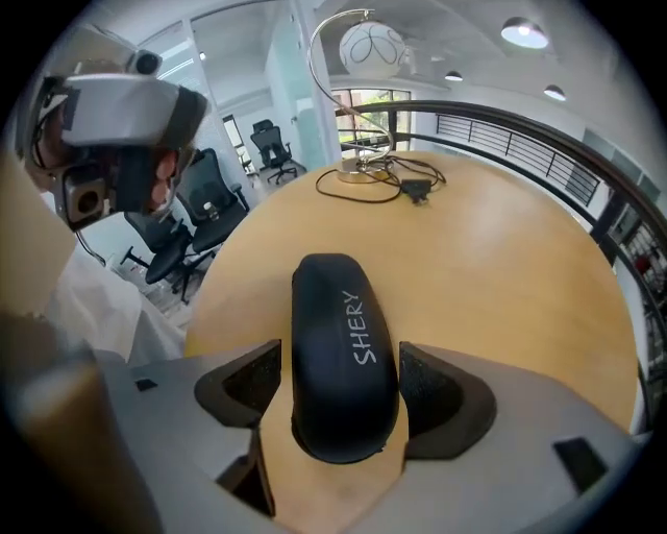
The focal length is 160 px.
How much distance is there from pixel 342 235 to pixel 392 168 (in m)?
0.251

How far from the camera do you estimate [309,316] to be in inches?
4.43

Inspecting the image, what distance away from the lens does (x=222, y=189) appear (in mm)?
1096

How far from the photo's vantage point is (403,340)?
0.426 ft

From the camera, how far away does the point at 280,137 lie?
2068 millimetres

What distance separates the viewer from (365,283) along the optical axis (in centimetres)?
13.1

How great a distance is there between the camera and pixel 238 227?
12.10 inches

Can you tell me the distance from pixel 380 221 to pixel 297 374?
0.751 ft

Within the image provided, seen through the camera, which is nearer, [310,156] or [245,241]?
[245,241]

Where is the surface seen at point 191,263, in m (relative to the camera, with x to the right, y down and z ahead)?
(-1.527, -0.036, 1.337)

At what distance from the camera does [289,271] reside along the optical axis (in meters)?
0.204

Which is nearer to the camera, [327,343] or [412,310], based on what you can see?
[327,343]

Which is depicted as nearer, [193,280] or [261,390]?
[261,390]

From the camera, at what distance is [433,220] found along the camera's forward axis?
0.735ft

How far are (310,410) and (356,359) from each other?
45mm

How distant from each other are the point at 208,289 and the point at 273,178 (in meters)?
3.021

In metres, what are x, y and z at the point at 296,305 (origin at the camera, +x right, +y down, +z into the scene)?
(-0.031, 0.031, 0.125)

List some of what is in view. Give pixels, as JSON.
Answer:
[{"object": "glasses case", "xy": [345, 355]}]
